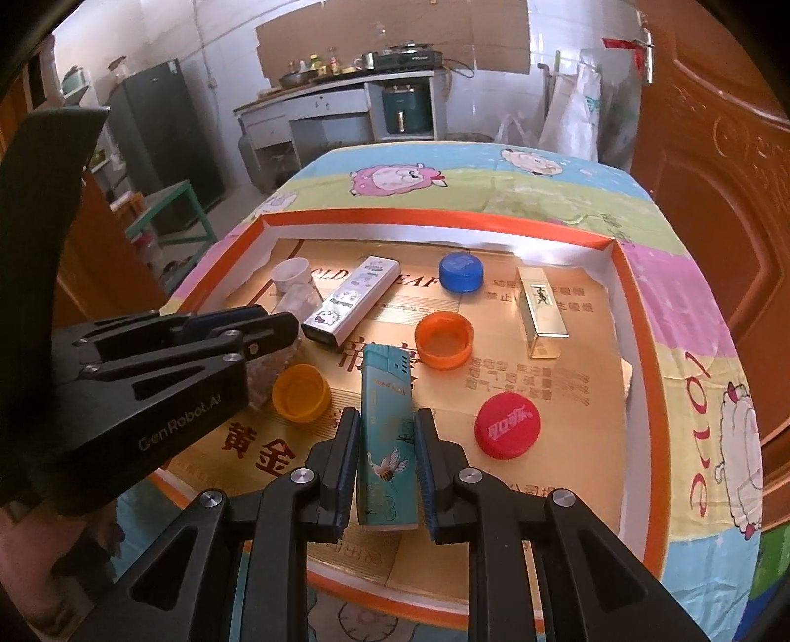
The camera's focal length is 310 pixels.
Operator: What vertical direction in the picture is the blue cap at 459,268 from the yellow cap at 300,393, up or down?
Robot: up
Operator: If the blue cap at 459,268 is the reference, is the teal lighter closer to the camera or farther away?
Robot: closer
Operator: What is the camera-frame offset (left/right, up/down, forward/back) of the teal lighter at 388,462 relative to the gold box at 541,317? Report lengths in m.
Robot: left: 0.08; down: 0.06; back: 0.03
